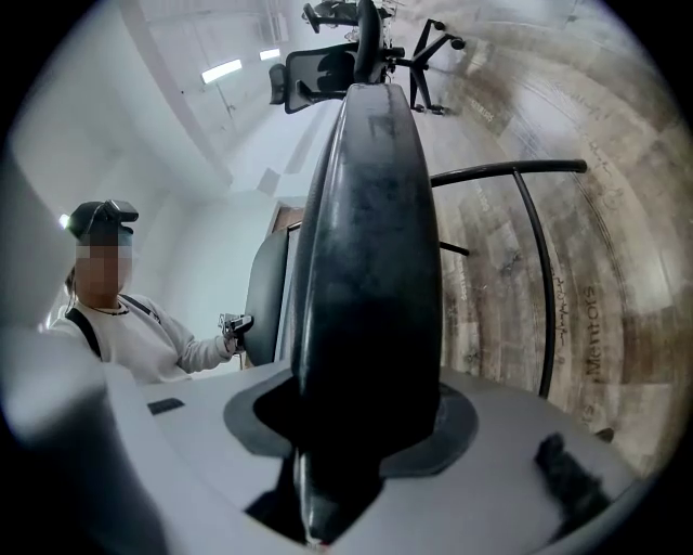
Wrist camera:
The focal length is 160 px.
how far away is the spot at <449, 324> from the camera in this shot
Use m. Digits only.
0.61
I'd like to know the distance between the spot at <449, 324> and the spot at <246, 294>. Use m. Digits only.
1.74
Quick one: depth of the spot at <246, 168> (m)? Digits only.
2.21
